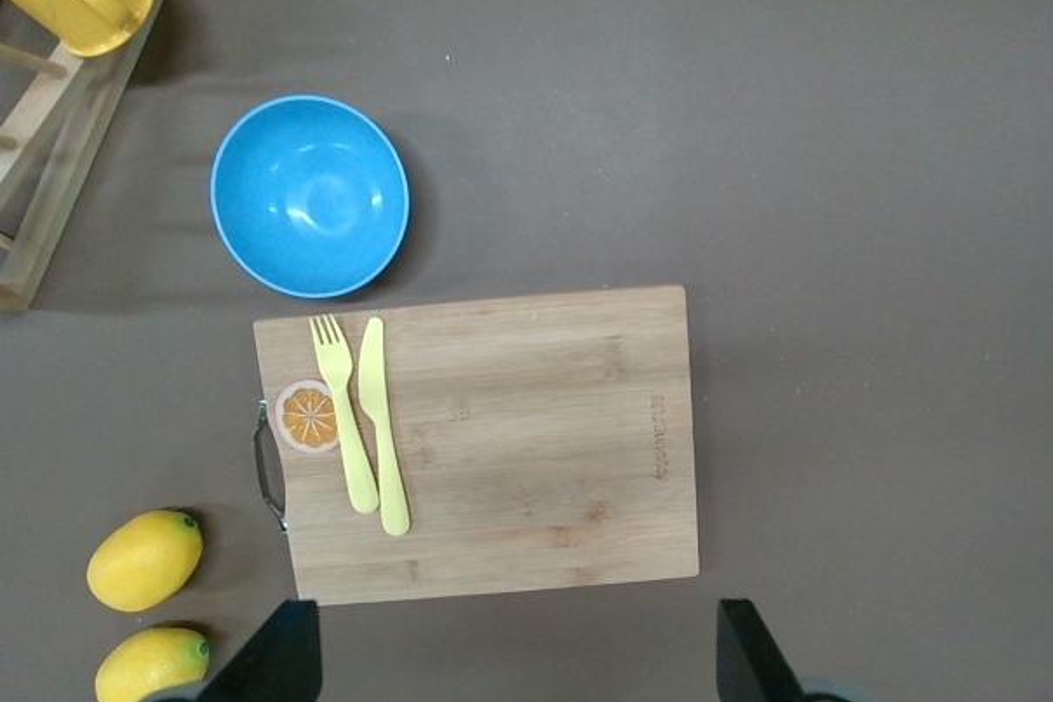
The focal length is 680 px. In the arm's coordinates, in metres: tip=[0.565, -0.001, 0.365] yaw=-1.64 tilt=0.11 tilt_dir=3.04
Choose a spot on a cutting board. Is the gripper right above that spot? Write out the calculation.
Cutting board: pixel (479, 439)
Spot straight below the gripper: (550, 346)
Offset right in the image ~ -0.057 m
Offset up in the image ~ -0.073 m
Image right, in the arm's axes = (cos(yaw), sin(yaw)) = (cos(-1.64), sin(-1.64)) = (-0.069, -0.998)
Image up, in the arm's axes = (-sin(yaw), cos(yaw)) = (0.998, -0.069)
Move = offset right * image right + offset up * image up = -0.057 * (-0.069, -0.998) + (-0.073) * (0.998, -0.069) = (-0.069, 0.062) m
Target = tip + move = (0.565, -0.001) + (-0.069, 0.062) = (0.496, 0.061) m
Length of the move = sqrt((-0.069)**2 + 0.062**2) = 0.093 m
Lined up (within 0.02 m)? 0.093 >= 0.02, so no
